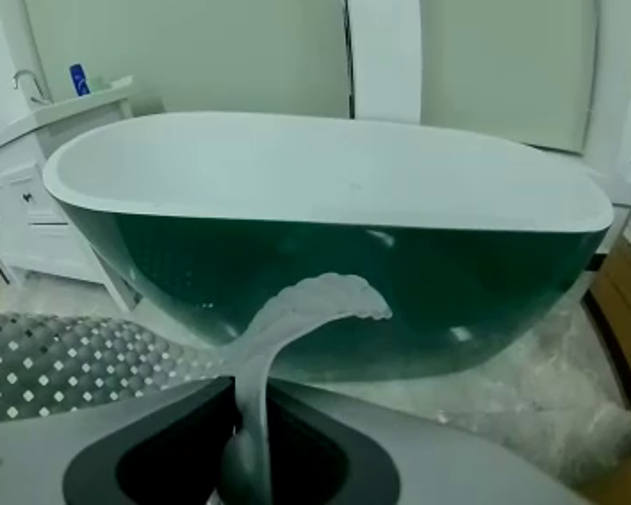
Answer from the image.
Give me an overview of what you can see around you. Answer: I'm in a bathroom, facing a large freestanding tub with a white interior and a dark green outside. To the left is a white vanity with a faucet and a blue item on top, and the floor is a pale, marbled surface with a grey patterned area at the lower left. A pale, curved gripper finger reaches up in front of the tub.
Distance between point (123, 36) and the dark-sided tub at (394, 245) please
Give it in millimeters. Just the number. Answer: 1295
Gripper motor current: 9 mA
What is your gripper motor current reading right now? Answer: 9 mA
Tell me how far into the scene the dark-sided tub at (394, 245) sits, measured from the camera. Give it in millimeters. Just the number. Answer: 325
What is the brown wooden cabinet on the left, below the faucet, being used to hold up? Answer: The cabinet is white, not brown; it holds up the sink counter.
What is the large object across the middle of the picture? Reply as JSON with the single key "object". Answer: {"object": "bathtub"}
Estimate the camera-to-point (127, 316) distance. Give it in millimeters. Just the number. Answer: 841
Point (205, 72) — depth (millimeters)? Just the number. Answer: 859
